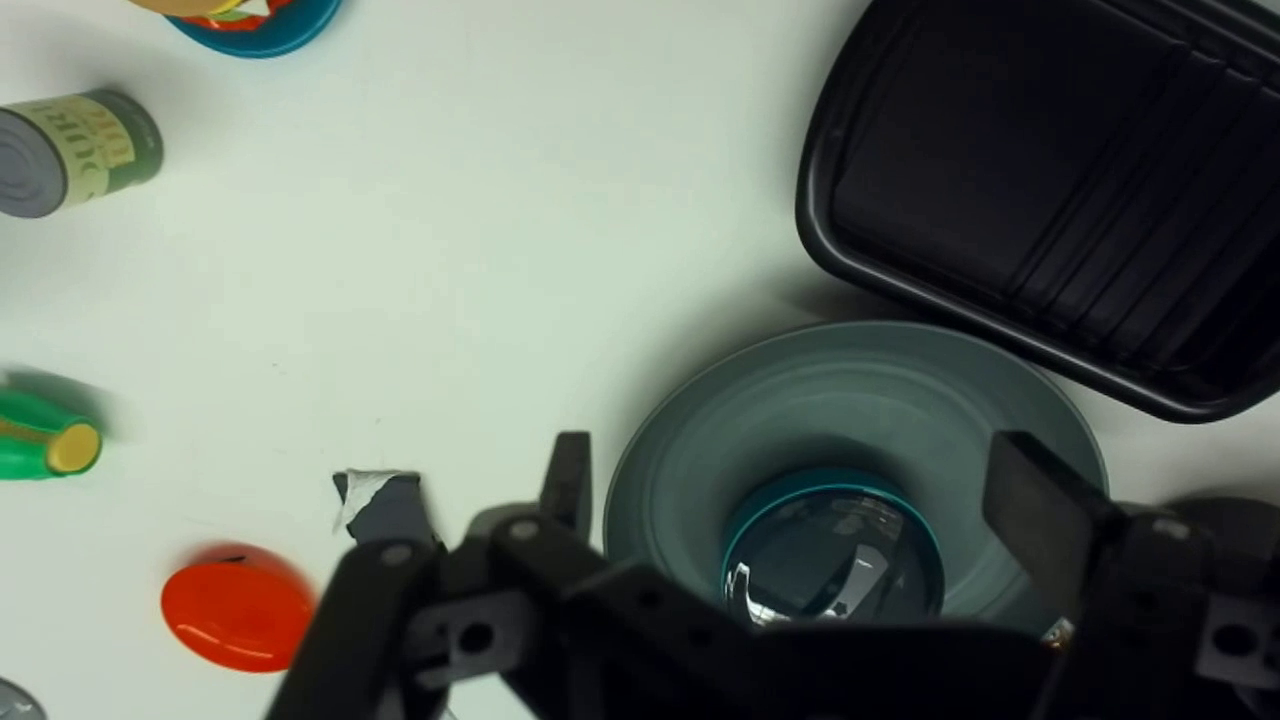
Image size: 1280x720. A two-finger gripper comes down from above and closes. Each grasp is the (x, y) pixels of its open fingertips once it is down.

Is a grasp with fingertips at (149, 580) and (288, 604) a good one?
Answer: No

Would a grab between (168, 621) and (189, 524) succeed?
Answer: No

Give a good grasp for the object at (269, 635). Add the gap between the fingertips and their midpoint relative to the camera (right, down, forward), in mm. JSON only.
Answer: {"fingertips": [[173, 564], [302, 637]], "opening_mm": 90, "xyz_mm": [-255, 152, 463]}

